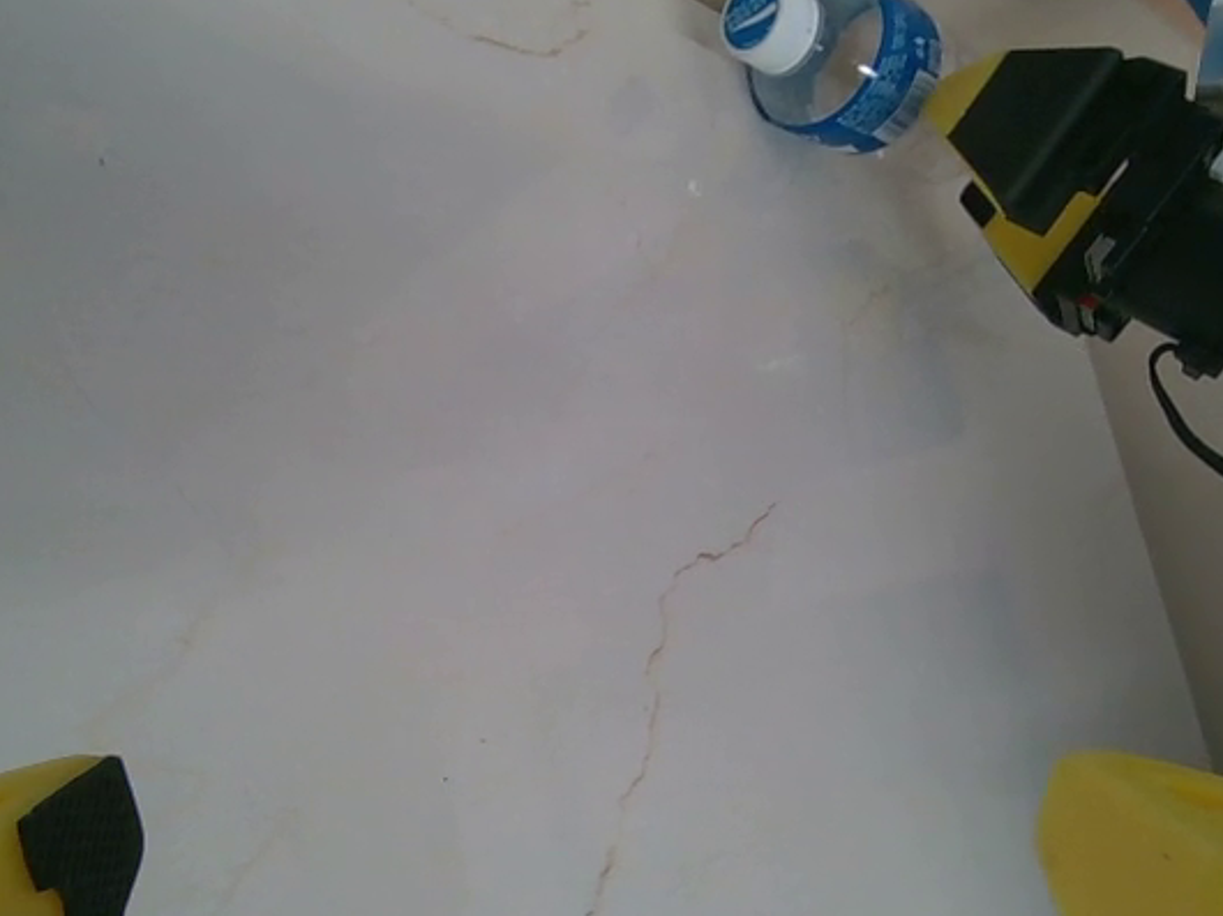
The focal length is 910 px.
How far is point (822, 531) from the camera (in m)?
0.325
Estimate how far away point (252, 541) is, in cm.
18.3
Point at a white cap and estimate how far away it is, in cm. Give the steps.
Pixel: (769, 14)
Edges: (727, 2), (814, 45)
Span in pixels = √((814 − 727)² + (45 − 2)²) = 97 px
Actual span ≈ 3.9 cm
Distance = focal length × actual span ÷ span in pixels = 910 × 3.9 ÷ 97 = 36.6 cm
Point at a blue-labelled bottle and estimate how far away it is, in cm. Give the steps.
Pixel: (841, 54)
Edges: (727, 2), (923, 100)
Span in pixels = √((923 − 727)² + (100 − 2)²) = 219 px
Actual span ≈ 8.5 cm
Distance = focal length × actual span ÷ span in pixels = 910 × 8.5 ÷ 219 = 35.3 cm
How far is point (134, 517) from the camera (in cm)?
16.9
